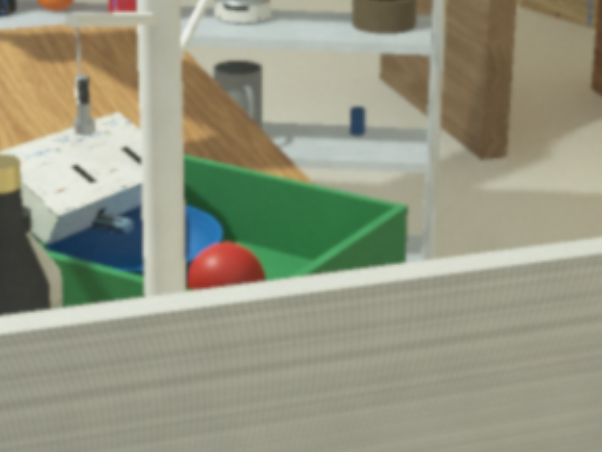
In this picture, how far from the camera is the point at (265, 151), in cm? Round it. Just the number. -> 185
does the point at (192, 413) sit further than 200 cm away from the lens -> nope
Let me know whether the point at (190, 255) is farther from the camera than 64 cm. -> yep
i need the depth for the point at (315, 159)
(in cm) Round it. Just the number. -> 254
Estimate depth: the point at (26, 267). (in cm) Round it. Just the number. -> 116
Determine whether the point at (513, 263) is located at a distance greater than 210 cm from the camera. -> nope
